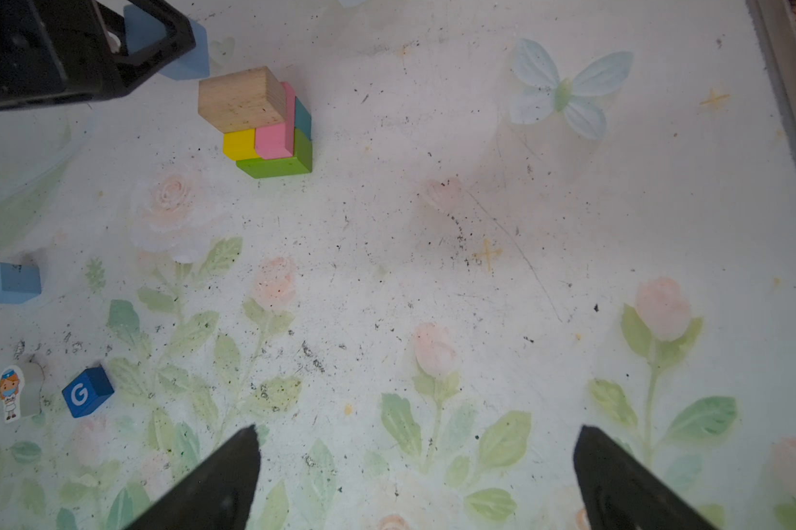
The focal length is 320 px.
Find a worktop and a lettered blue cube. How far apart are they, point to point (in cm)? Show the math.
Worktop: pixel (464, 255), depth: about 28.6 cm
Lettered blue cube: pixel (87, 392), depth: about 29.9 cm
Offset across the image: about 36.5 cm
Depth offset = 29.9 - 28.6 = 1.3 cm
Distance = sqrt(offset across the image^2 + depth offset^2) = sqrt(36.5^2 + 1.3^2) = 36.5 cm
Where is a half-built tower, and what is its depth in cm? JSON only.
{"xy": [259, 120], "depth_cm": 27.3}
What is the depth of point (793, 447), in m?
0.23
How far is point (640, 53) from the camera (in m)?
0.29
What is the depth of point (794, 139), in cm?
26.5
